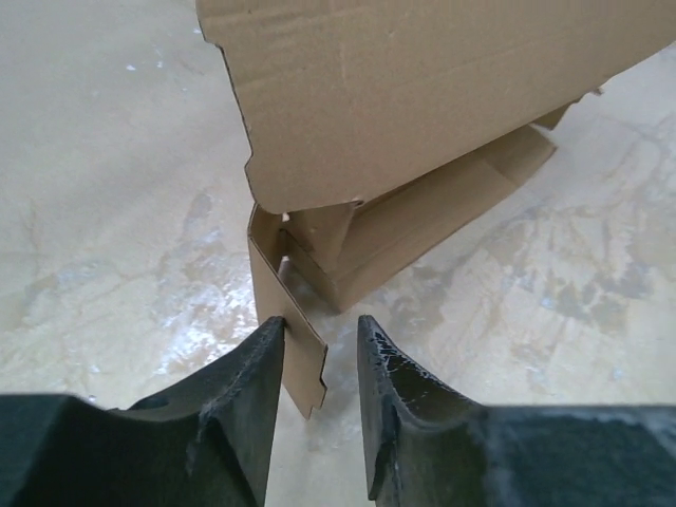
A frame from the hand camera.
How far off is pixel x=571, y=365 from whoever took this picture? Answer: Around 237 millimetres
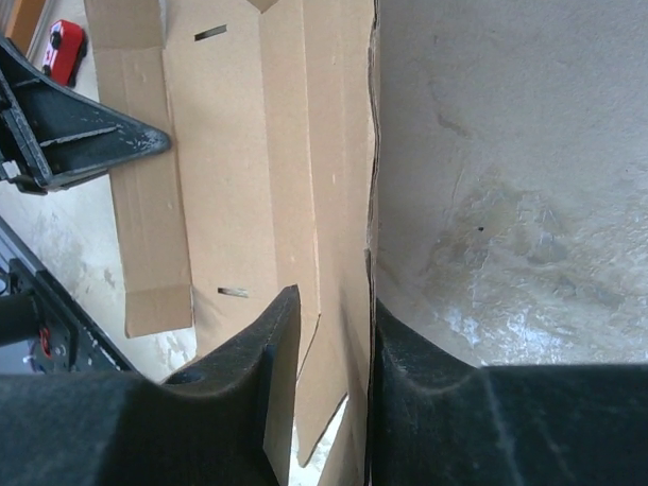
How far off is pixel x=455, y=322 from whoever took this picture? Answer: Around 205 millimetres
